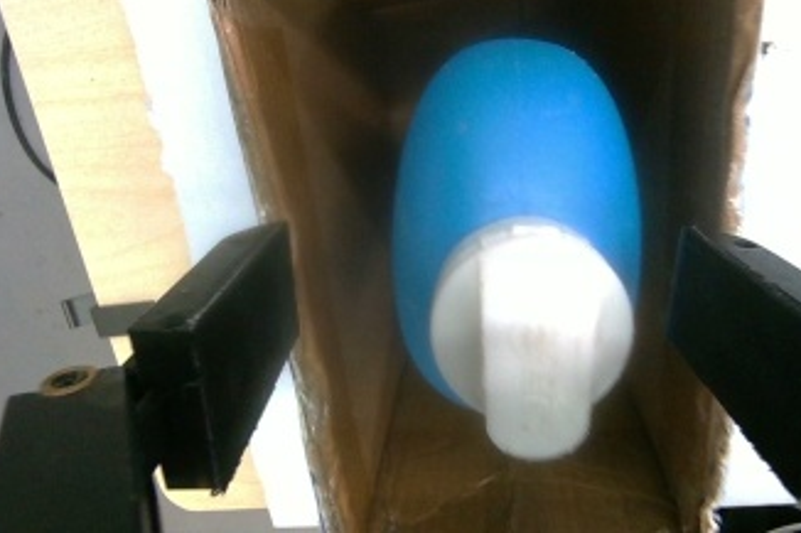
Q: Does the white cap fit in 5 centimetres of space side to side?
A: Yes
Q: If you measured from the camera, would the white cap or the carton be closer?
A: The white cap
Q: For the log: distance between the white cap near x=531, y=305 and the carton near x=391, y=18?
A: 21.2 centimetres
